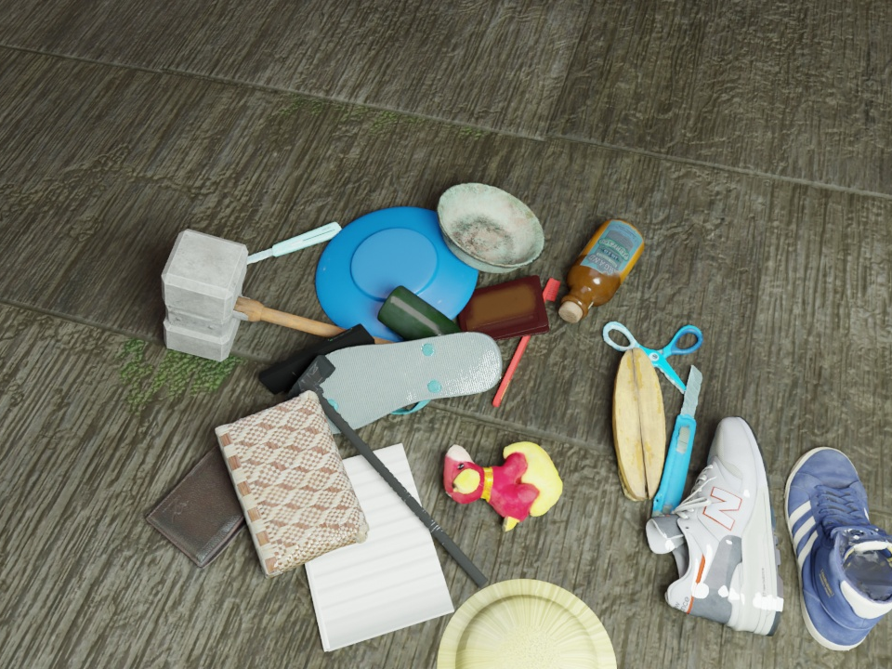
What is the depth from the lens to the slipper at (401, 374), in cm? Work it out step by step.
Edge pixels: (324, 396), (498, 345)
Real span across the view ≈ 21.8 cm
Span in pixels = √((498 − 324)² + (396 − 345)²) = 181 px
Focal length ≈ 850 px
Distance = focal length × real span ÷ span in pixels = 850 × 21.8 ÷ 181 = 102.4 cm
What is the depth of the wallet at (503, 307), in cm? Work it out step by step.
Edge pixels: (457, 318), (545, 303)
Real span across the view ≈ 11.8 cm
Span in pixels = √((545 − 457)² + (318 − 303)²) = 89 px
Distance = focal length × real span ÷ span in pixels = 850 × 11.8 ÷ 89 = 112.7 cm
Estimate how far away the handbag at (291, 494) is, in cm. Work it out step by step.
Edge pixels: (263, 410), (318, 556)
Real span across the view ≈ 17.7 cm
Span in pixels = √((318 − 263)² + (556 − 410)²) = 156 px
Distance = focal length × real span ÷ span in pixels = 850 × 17.7 ÷ 156 = 96.4 cm
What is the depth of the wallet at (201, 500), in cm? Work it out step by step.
Edge pixels: (219, 449), (147, 522)
Real span across the view ≈ 11.8 cm
Span in pixels = √((219 − 147)² + (522 − 449)²) = 103 px
Distance = focal length × real span ÷ span in pixels = 850 × 11.8 ÷ 103 = 97.4 cm
